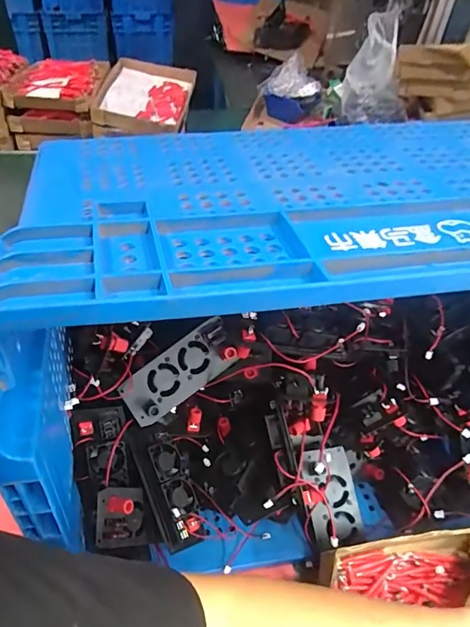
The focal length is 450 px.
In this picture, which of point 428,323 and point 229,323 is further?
point 428,323

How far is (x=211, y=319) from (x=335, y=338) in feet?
0.45

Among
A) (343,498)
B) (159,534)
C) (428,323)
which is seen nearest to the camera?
(159,534)

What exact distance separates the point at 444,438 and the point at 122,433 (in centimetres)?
39.6

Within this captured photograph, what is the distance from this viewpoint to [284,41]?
5.989 ft

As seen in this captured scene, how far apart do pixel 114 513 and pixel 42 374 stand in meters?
0.17

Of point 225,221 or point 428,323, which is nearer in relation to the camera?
point 225,221

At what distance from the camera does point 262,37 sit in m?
1.82

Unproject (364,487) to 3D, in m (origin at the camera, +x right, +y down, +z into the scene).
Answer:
(0.162, 0.229, 0.577)

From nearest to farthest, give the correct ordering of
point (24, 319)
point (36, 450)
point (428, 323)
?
1. point (24, 319)
2. point (36, 450)
3. point (428, 323)

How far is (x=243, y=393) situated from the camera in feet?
1.75

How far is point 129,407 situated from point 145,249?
231 millimetres

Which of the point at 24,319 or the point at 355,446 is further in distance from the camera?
the point at 355,446

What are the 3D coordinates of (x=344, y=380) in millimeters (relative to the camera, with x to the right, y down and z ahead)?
(131, 90, 572)

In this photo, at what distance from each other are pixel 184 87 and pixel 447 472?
4.125 feet

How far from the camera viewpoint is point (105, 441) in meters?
0.44

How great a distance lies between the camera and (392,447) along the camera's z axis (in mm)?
568

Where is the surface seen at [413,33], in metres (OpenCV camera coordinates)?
(0.489, -0.778, 1.483)

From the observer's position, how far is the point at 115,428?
0.45 meters

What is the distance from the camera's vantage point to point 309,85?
4.653 ft

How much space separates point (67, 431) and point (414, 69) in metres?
1.24

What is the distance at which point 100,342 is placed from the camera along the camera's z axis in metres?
0.44

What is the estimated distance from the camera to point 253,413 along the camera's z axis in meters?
0.56
